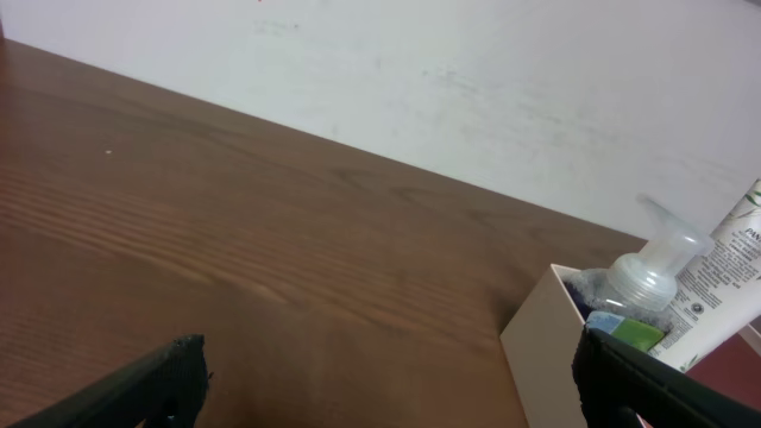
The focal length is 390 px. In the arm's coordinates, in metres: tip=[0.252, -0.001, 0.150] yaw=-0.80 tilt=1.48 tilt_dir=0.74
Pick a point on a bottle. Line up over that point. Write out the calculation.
Bottle: at (622, 295)
Going straight down, the gripper lands: below the picture
Gap right in the picture ≈ 0.195 m
Gap up in the picture ≈ 0.135 m
Picture right, in the arm's axes = (cos(yaw), sin(yaw)) = (cos(-0.80), sin(-0.80)) = (0.697, -0.717)
Picture up, in the arm's axes = (-sin(yaw), cos(yaw)) = (0.717, 0.697)
Move = gap right · picture right + gap up · picture up = 0.195 · (0.697, -0.717) + 0.135 · (0.717, 0.697) = (0.233, -0.046) m
New position = tip + move = (0.252, -0.001) + (0.233, -0.046) = (0.485, -0.047) m
Distance to move = √(0.233² + (-0.046)²) = 0.237 m
Lined up before the move (within 0.02 m)? 0.237 ≥ 0.02, so no
